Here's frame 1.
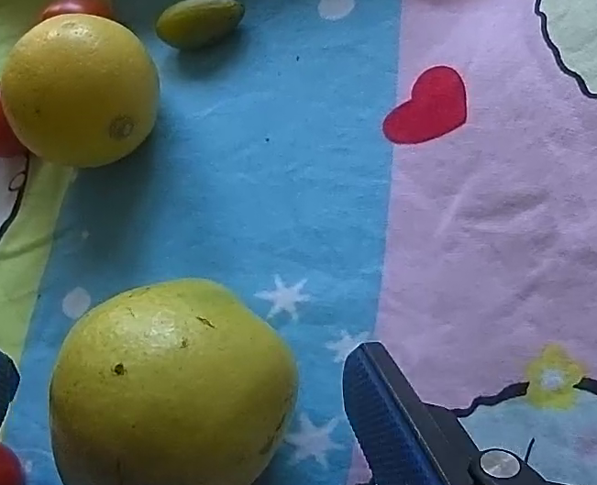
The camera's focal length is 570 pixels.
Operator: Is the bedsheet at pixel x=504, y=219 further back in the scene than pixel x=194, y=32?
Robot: no
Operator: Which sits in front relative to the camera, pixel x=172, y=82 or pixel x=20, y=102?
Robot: pixel x=20, y=102
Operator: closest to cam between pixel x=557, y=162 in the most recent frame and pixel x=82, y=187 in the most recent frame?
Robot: pixel x=557, y=162 in the most recent frame
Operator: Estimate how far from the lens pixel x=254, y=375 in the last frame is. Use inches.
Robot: 4.4 in
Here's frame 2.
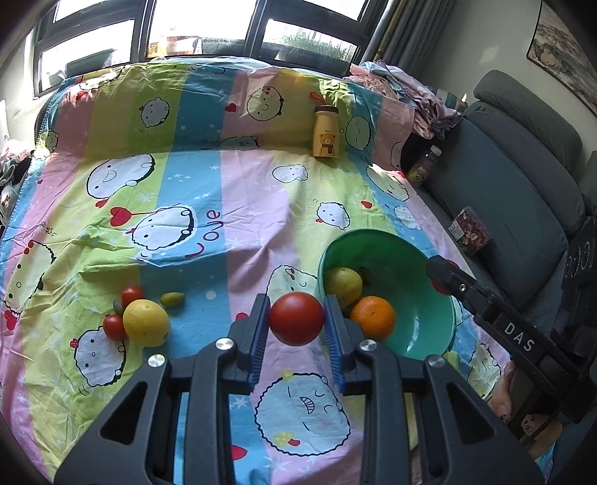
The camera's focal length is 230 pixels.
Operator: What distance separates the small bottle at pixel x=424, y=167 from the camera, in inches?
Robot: 25.9 in
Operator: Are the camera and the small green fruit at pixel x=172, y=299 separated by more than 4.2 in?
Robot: yes
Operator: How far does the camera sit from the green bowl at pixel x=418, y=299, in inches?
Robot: 12.7 in
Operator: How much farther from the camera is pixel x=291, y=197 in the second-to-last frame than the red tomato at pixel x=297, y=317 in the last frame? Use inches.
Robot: 2.4 in
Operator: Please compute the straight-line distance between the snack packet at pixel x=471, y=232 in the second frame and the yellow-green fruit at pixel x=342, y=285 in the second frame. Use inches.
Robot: 20.4 in
